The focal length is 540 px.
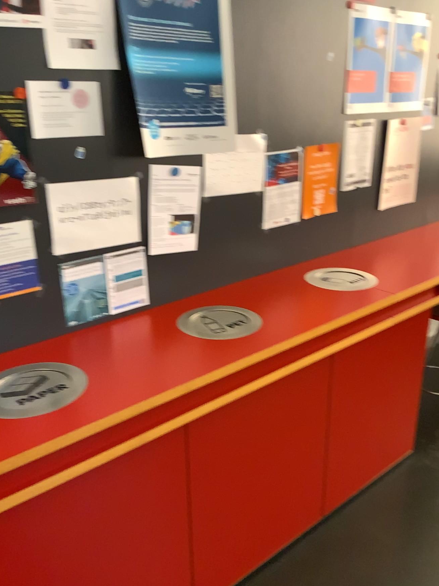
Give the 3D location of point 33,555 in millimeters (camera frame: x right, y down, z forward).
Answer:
(-432, 608, 1243)

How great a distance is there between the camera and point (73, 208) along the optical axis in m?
1.60

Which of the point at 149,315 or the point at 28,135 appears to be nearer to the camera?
the point at 28,135

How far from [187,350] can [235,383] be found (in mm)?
174

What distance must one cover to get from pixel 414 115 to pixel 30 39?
6.11 ft

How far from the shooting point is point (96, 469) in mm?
1294

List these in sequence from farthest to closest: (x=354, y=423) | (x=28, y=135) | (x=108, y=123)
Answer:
(x=354, y=423), (x=108, y=123), (x=28, y=135)

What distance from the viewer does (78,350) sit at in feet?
5.23

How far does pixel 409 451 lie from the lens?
2.49m

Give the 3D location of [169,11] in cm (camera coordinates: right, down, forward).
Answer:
(-15, -85, 163)

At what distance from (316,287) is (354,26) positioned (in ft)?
3.54

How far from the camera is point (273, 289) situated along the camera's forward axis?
6.78 ft

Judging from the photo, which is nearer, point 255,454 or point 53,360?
point 53,360

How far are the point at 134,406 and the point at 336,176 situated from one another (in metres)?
1.51

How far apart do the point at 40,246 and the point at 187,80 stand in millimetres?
714

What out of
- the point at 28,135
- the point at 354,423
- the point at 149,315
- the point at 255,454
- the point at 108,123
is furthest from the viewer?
the point at 354,423

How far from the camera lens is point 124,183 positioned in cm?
169

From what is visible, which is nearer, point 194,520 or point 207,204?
point 194,520

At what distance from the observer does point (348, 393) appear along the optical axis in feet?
6.48

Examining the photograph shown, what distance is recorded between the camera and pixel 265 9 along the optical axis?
187cm

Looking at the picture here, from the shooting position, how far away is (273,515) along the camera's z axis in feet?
6.13

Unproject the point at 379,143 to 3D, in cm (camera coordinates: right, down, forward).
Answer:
(73, -69, 247)

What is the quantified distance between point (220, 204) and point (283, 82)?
52 cm
